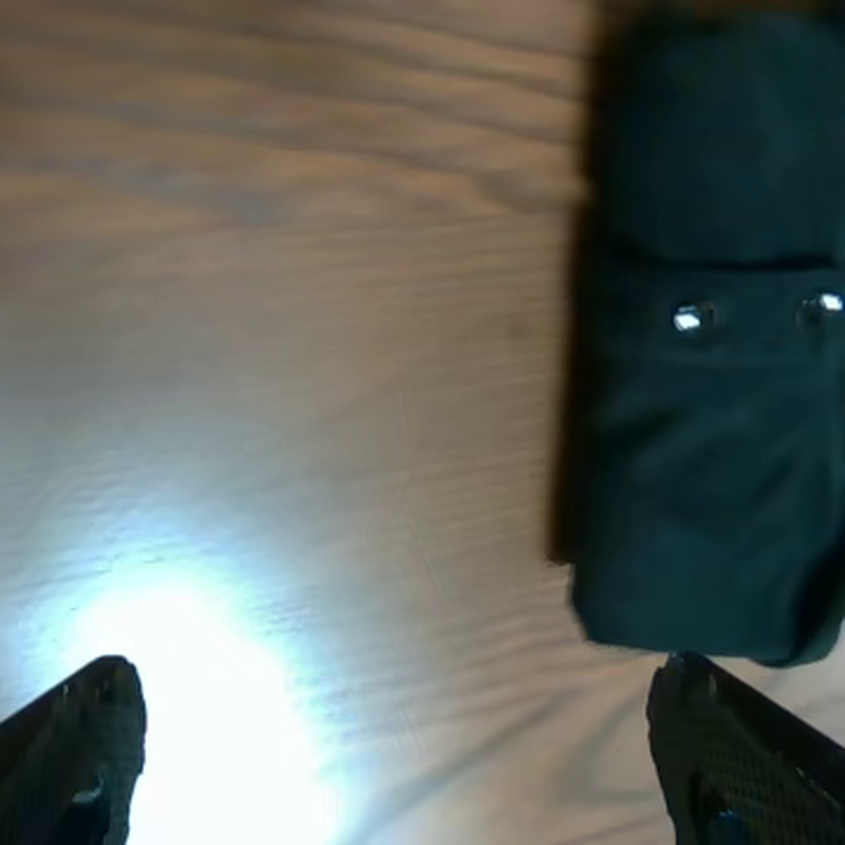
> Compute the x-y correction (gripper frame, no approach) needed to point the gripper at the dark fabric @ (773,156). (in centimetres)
10.6 centimetres to the right; 4.6 centimetres up
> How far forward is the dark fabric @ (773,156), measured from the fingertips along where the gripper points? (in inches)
6.1 inches
